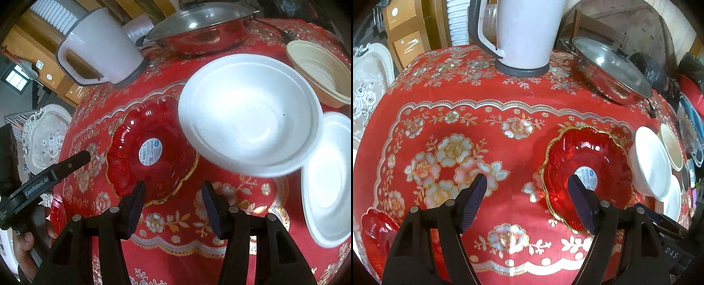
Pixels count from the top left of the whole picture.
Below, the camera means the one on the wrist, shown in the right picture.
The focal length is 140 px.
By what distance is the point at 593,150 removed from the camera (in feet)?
0.667

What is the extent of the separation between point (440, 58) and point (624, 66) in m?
0.596

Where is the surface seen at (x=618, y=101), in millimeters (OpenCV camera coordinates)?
(226, -105, 265)

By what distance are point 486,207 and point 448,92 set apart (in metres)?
0.233

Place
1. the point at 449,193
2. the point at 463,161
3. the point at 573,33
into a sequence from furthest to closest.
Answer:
1. the point at 573,33
2. the point at 463,161
3. the point at 449,193

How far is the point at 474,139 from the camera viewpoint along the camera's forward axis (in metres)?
0.197

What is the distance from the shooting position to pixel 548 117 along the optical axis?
9.17 inches

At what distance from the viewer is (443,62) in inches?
11.41

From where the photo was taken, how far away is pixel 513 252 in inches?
5.28

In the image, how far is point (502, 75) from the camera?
273mm

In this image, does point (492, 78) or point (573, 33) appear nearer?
point (492, 78)

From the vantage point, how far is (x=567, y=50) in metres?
0.236

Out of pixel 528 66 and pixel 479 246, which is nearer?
pixel 479 246

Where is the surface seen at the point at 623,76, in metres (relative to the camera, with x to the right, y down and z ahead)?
(0.307, -0.214, 0.308)

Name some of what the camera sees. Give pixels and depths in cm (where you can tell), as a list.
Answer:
- lidded pan (609,70): 32.1 cm
- white jug (526,32): 18.9 cm
- red glass plate (586,162)
- red flowery cloth (489,114): 22.1 cm

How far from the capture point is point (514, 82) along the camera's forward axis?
0.867 feet

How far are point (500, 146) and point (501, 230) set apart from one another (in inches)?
4.71

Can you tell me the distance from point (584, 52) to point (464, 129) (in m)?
0.365
